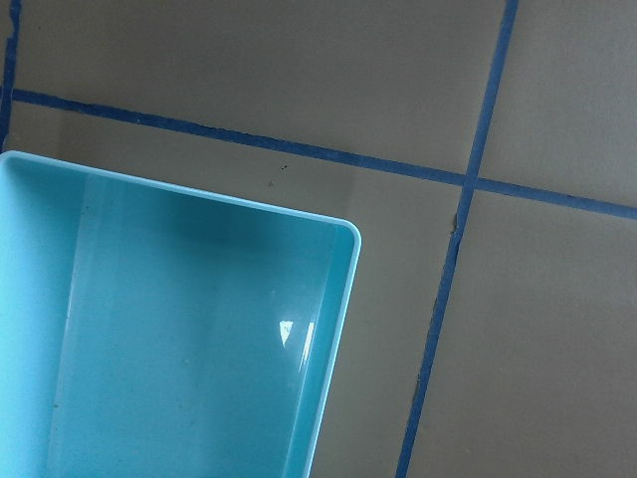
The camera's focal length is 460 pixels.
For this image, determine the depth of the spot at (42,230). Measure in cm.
36.0 centimeters
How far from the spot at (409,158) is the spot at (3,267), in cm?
32.4 centimeters
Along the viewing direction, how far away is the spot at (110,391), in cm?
42.6 centimeters
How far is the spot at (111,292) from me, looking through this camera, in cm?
41.4 centimeters
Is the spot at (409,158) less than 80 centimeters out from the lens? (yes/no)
Yes
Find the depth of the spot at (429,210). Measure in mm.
407 millimeters
